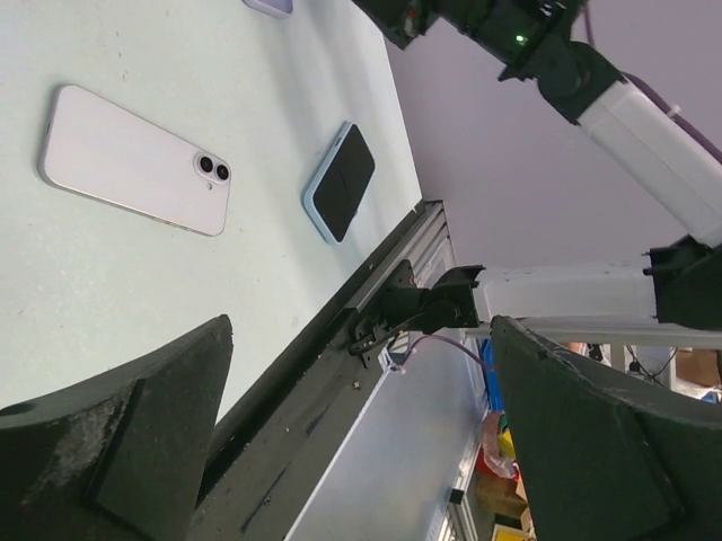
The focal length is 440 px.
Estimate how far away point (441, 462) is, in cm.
83.1
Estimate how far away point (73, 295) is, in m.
0.290
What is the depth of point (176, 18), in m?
0.367
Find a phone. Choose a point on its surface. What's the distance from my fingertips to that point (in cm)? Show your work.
Where the fingertips would meet: at (359, 326), depth ~ 14.9 cm
Phone: at (106, 154), depth ~ 30.9 cm
Forward = object depth - fingertip depth = 30.9 - 14.9 = 16.0 cm
Right of the fingertips ~ -18.1 cm
Down from the fingertips ~ -10.2 cm
Distance = sqrt(forward**2 + right**2 + down**2) = sqrt(16.0**2 + (-18.1)**2 + (-10.2)**2) = 26.2 cm
